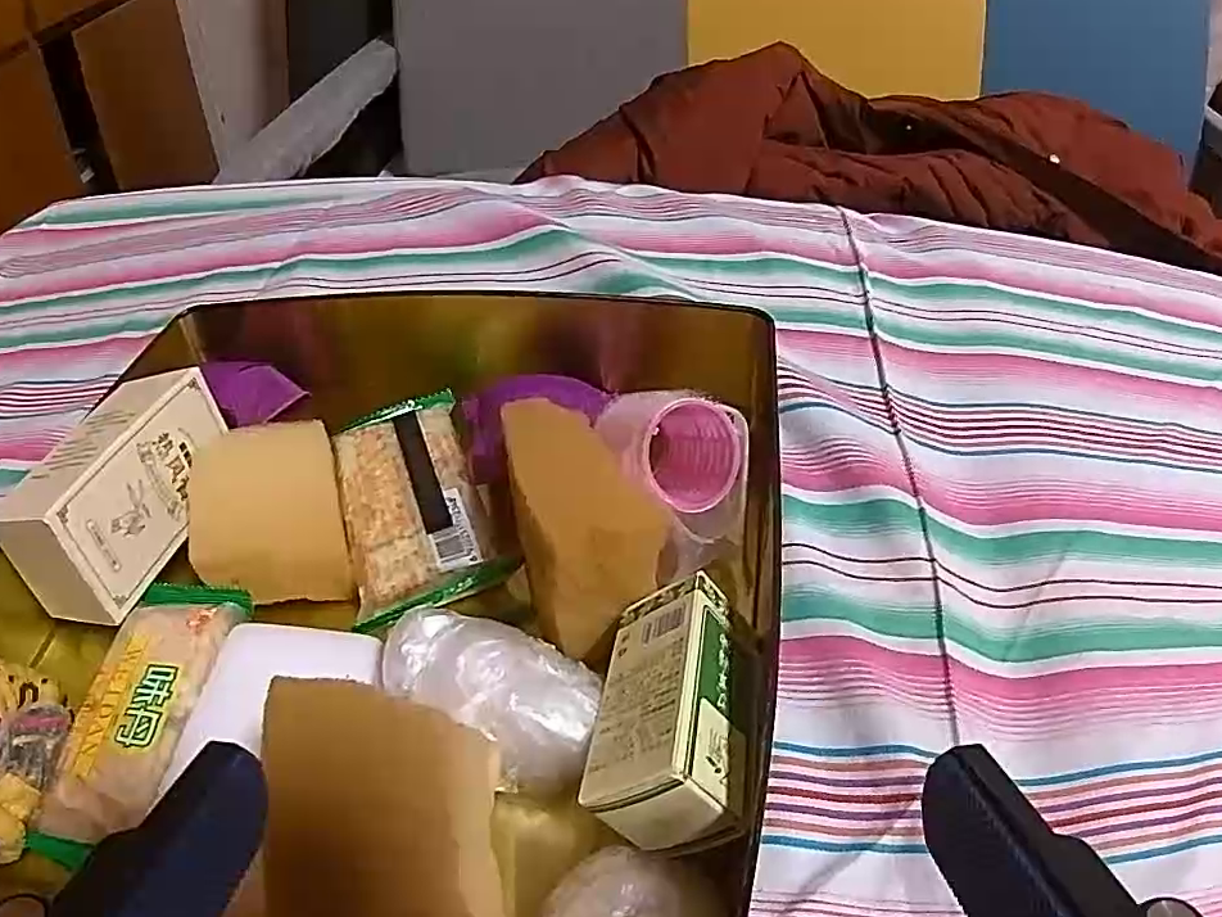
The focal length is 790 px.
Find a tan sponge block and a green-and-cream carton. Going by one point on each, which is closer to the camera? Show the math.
Tan sponge block: pixel (387, 863), depth ≈ 14.2 cm
Green-and-cream carton: pixel (673, 709), depth ≈ 18.1 cm
Comparison: 14.2 < 18.1
Closer: tan sponge block
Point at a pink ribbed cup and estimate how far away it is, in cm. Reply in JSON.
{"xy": [686, 452], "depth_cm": 22.4}
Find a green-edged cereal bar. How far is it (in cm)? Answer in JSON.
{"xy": [419, 504], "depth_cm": 27.1}
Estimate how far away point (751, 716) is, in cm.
19.0
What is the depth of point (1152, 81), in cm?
73.8
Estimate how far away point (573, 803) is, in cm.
20.1
